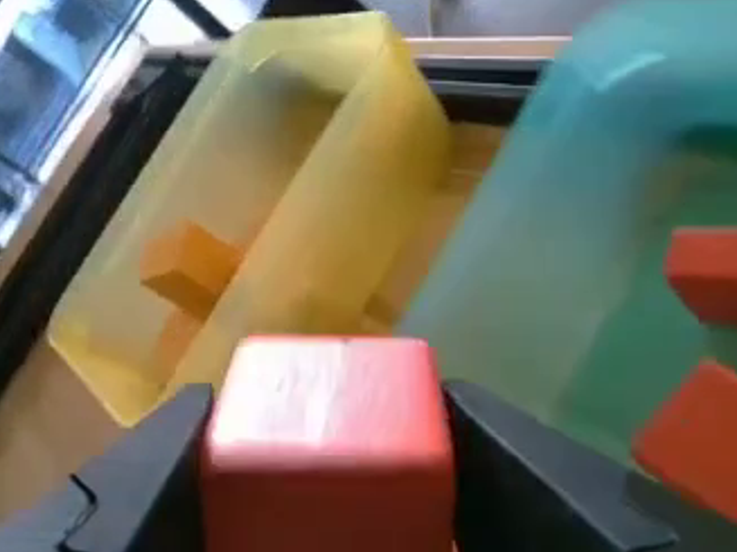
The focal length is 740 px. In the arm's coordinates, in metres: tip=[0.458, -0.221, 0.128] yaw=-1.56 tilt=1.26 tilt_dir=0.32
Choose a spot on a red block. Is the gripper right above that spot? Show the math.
Red block: pixel (330, 476)
Where the gripper would land: (333, 411)
Offset right in the image ~ 0.009 m
Offset up in the image ~ -0.020 m
Image right, in the arm's axes = (cos(yaw), sin(yaw)) = (cos(-1.56), sin(-1.56)) = (0.011, -1.000)
Image up, in the arm's axes = (-sin(yaw), cos(yaw)) = (1.000, 0.011)
Move = offset right * image right + offset up * image up = 0.009 * (0.011, -1.000) + (-0.020) * (1.000, 0.011) = (-0.020, -0.009) m
New position = tip + move = (0.458, -0.221) + (-0.020, -0.009) = (0.438, -0.230) m
Distance to move = sqrt((-0.020)**2 + (-0.009)**2) = 0.022 m
Lined up (within 0.02 m)? 0.022 >= 0.02, so no
